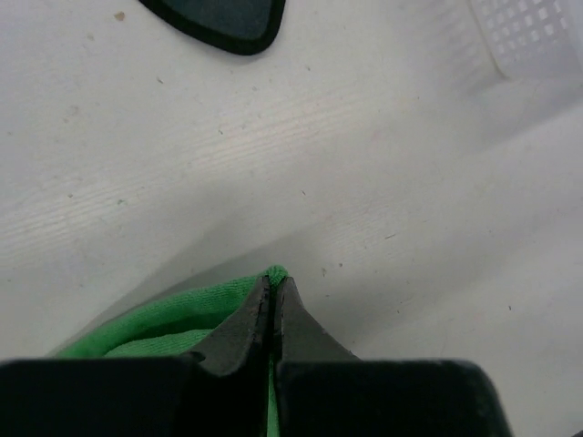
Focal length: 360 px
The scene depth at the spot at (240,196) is 26.7 cm.
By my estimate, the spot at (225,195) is 26.4 cm from the camera.
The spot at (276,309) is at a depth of 10.9 cm.
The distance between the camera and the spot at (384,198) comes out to 29.0 cm.
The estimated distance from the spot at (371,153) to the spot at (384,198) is 3.9 cm.
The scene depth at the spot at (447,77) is 29.0 cm.
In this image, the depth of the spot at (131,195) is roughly 25.1 cm.
